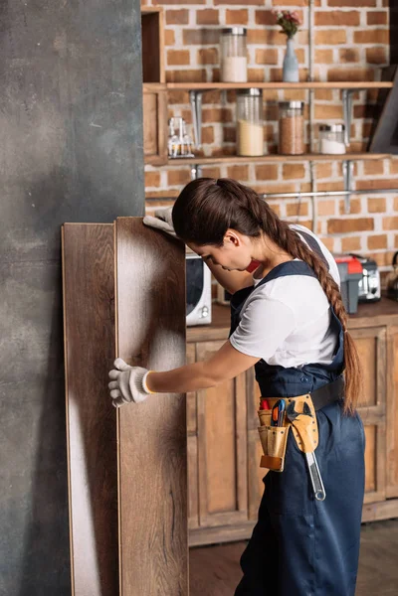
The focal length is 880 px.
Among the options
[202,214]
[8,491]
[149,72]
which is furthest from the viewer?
[149,72]

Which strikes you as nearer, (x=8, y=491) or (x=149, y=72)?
(x=8, y=491)

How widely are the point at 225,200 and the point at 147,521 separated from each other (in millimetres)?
941

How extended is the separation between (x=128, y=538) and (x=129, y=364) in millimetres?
480

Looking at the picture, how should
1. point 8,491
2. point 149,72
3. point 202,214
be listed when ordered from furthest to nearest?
point 149,72
point 8,491
point 202,214

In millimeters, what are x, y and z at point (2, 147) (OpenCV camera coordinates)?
(-507, -389, 2268)

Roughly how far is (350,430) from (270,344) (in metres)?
0.42

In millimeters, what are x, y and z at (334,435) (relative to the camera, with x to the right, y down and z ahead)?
(348, 353, 2252)

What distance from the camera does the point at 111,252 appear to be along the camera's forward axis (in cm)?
242

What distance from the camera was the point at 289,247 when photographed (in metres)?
2.15

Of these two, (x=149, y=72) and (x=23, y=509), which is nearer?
(x=23, y=509)

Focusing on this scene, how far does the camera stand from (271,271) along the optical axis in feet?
6.88

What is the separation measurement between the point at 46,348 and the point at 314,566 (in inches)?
35.9

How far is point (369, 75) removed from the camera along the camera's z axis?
13.3ft

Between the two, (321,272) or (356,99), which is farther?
(356,99)

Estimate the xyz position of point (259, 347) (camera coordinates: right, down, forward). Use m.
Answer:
(0.14, 0.11, 2.03)

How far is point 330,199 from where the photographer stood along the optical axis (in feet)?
13.4

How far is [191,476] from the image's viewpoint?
348 centimetres

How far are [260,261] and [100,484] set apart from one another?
81 centimetres

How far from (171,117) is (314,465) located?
2.01m

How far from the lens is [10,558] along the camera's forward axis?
2.44m

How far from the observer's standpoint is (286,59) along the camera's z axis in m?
3.73

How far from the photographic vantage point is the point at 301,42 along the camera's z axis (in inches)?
155
